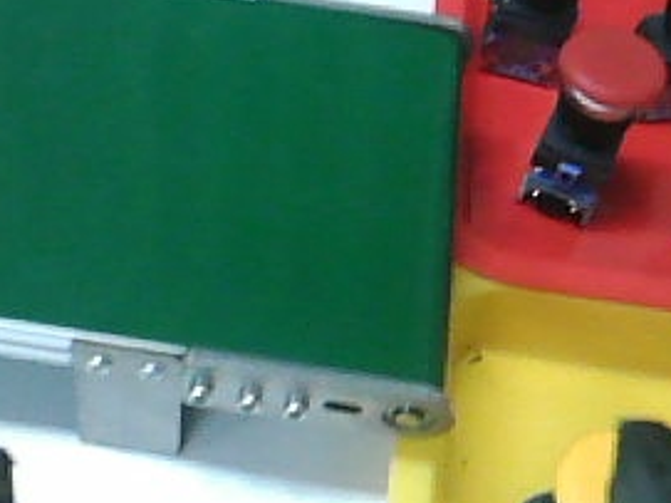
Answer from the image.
Operator: From the camera, how far is point x=560, y=452?
Robot: 42.6 cm.
Operator: Estimate the distance that separates point x=565, y=422 and point x=560, y=452.
Robot: 1.2 cm.
Operator: Distance from camera to point x=565, y=422: does it exceed 27 cm?
Robot: Yes.
